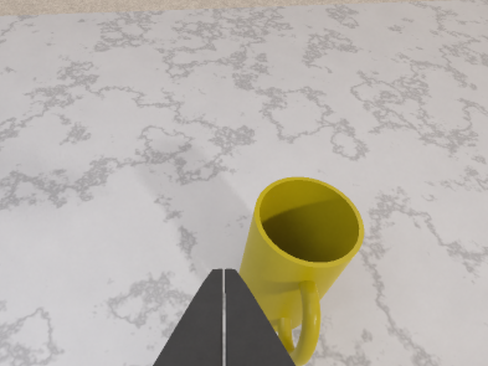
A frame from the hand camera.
The sideways correction needed to align the end effector with the mug is 6.4 cm to the right.
You point straight at the spot at pixel column 385, row 148 after moving 20.5 cm to the right and 4.8 cm up.
In the pointing direction, the distance still to close between the jaws and the spot at pixel column 385, row 148 is 26.3 cm.
Along where the gripper points, the separation between its tips and the mug is 9.2 cm.
